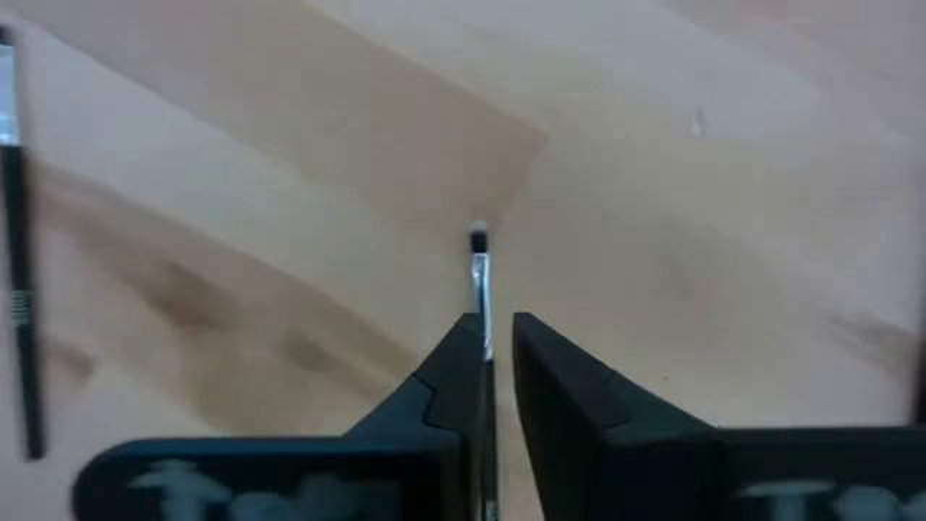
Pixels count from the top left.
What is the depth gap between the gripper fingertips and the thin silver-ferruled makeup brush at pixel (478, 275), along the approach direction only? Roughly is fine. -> 3 centimeters
